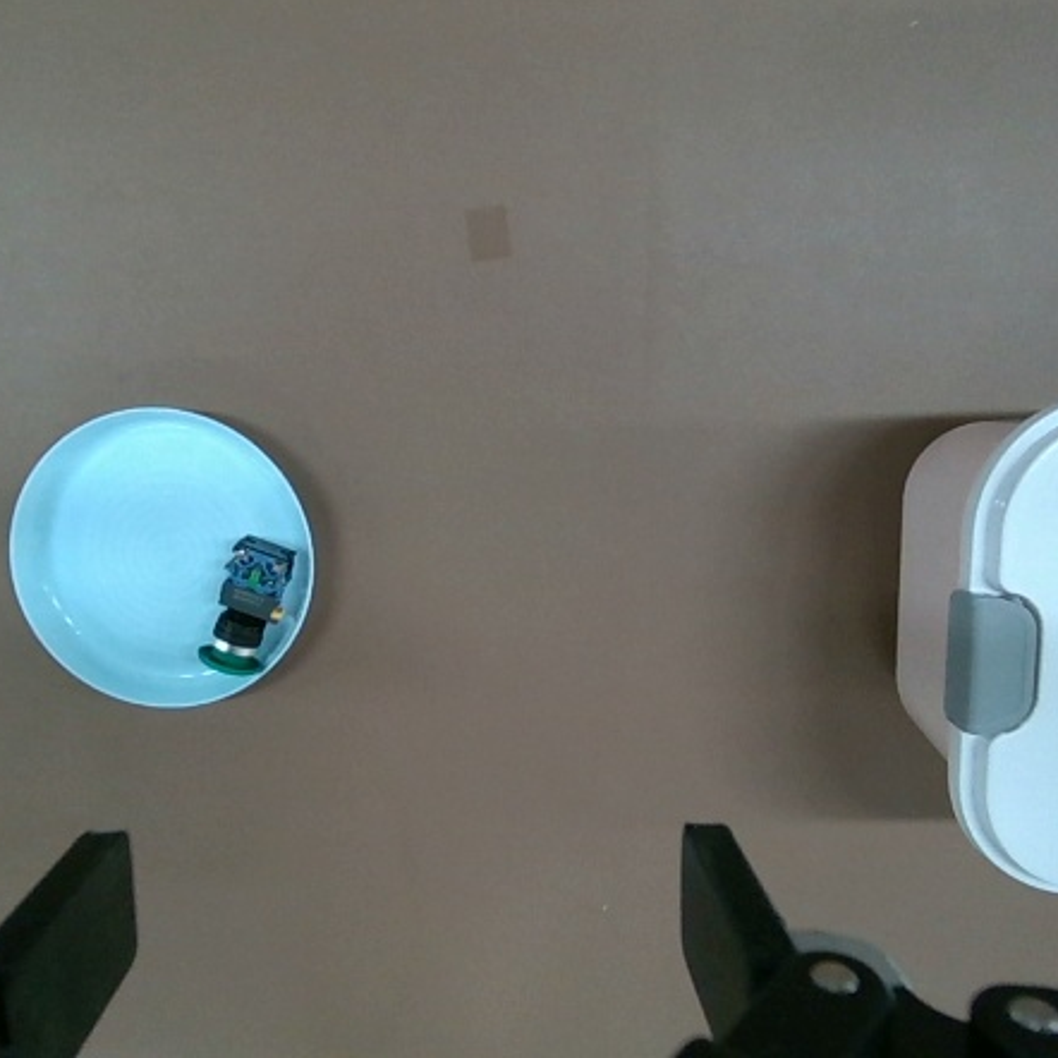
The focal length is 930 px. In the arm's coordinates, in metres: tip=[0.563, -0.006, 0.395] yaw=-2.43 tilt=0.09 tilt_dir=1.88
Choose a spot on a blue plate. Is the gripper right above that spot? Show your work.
Blue plate: pixel (137, 506)
Going straight down, the gripper lands at: (477, 486)
Error right in the image ≈ -0.208 m
Error up in the image ≈ -0.010 m
Image right, in the arm's axes = (cos(yaw), sin(yaw)) = (cos(-2.43), sin(-2.43)) = (-0.757, -0.653)
Image up, in the arm's axes = (-sin(yaw), cos(yaw)) = (0.653, -0.757)
Move = error right × image right + error up × image up = -0.208 × (-0.757, -0.653) + (-0.010) × (0.653, -0.757) = (0.151, 0.143) m
New position = tip + move = (0.563, -0.006) + (0.151, 0.143) = (0.714, 0.137) m
Distance to move = √(0.151² + 0.143²) = 0.208 m
Lined up (within 0.02 m)? 0.208 ≥ 0.02, so no
